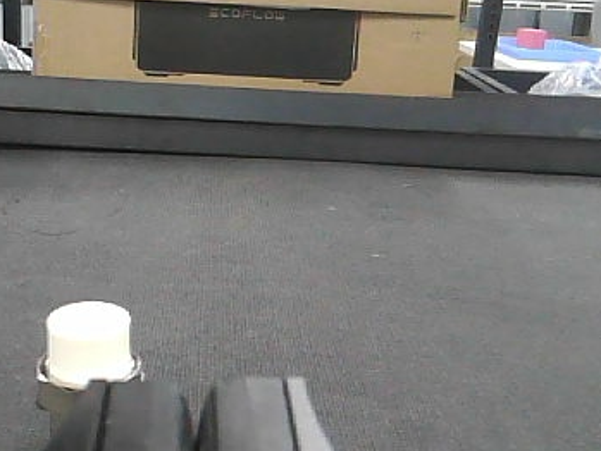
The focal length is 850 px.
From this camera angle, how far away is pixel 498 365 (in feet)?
1.692

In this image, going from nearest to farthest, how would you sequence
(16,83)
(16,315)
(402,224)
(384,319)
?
(16,315) → (384,319) → (402,224) → (16,83)

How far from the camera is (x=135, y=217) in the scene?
0.707 metres

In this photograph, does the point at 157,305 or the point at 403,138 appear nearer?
the point at 157,305

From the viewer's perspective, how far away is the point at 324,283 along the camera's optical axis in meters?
0.607

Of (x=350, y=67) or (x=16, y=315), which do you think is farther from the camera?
(x=350, y=67)

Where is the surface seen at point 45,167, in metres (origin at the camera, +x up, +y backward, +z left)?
(0.058, -0.829, 0.255)

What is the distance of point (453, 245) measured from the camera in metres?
0.708

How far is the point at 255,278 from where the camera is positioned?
23.86 inches

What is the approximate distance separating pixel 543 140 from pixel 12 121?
0.564 meters

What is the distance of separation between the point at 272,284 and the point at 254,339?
9.0cm

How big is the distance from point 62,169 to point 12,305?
325 millimetres

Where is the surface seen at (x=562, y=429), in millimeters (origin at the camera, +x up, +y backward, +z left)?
(-102, -456, -129)

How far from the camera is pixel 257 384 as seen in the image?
0.335ft

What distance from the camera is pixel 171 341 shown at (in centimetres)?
50.0

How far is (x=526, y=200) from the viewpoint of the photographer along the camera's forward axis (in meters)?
0.849

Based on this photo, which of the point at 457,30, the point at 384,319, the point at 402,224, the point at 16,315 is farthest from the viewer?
the point at 457,30

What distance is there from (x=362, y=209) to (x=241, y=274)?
0.202 metres

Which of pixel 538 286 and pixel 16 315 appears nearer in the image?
pixel 16 315

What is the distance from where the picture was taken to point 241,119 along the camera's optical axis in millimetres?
894

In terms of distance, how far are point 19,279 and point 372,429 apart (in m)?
0.268

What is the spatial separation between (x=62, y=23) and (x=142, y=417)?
83.8 centimetres

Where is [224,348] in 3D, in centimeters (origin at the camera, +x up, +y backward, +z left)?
(-7.2, -50.0, 4.4)
